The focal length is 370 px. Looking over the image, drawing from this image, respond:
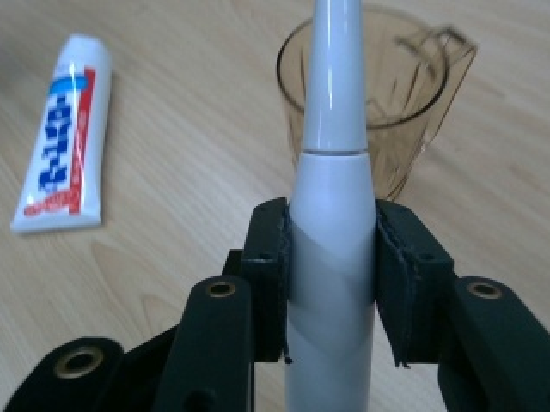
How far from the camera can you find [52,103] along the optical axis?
0.28 meters

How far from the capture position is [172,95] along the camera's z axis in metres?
0.31

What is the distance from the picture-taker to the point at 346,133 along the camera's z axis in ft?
0.28

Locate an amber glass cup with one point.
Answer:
[401, 110]

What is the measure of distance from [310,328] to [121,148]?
24.7 centimetres

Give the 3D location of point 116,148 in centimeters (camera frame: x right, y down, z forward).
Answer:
(-12.1, -4.4, 29.3)

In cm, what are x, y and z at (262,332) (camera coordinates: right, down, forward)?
(-0.3, 2.6, 7.8)

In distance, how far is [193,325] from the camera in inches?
2.43

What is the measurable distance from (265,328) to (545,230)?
0.22 m

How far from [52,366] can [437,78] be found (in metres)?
0.17

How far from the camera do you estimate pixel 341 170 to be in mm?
86

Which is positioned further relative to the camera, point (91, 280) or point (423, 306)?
point (91, 280)

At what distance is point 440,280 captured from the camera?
71mm

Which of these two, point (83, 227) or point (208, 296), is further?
point (83, 227)

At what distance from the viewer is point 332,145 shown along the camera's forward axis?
8.6cm

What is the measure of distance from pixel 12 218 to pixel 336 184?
0.28 meters

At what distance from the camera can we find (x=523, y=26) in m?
0.30

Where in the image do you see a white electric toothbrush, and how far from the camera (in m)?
(330,198), 0.087 m

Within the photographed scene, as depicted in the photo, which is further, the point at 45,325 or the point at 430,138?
the point at 430,138
